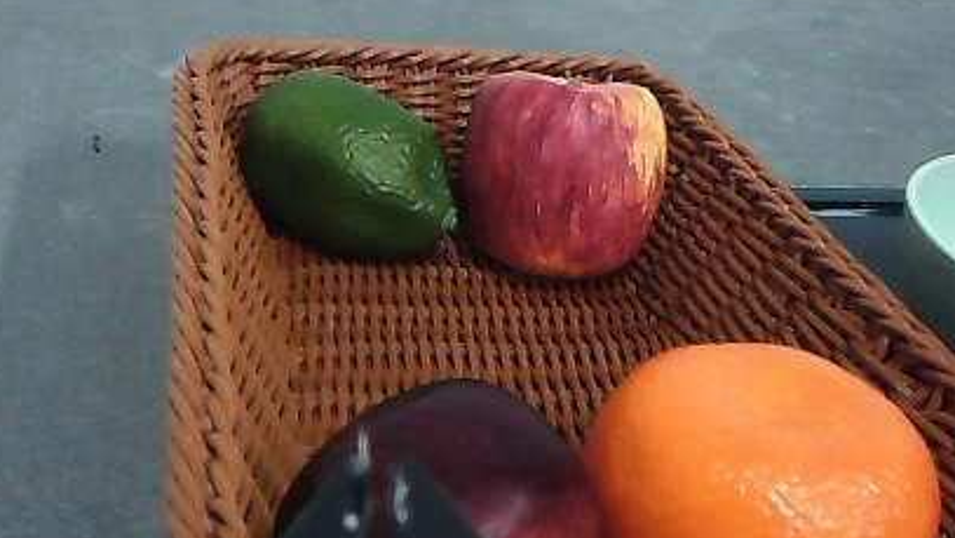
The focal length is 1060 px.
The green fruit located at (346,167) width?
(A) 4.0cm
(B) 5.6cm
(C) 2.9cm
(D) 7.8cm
(B)
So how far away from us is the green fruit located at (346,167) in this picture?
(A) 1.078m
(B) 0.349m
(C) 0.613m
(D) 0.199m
(B)
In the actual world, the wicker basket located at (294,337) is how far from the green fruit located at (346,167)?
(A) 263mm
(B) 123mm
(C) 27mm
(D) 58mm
(D)
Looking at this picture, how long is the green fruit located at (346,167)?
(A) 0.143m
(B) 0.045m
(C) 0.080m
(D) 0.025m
(C)
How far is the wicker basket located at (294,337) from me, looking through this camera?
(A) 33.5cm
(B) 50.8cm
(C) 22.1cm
(A)
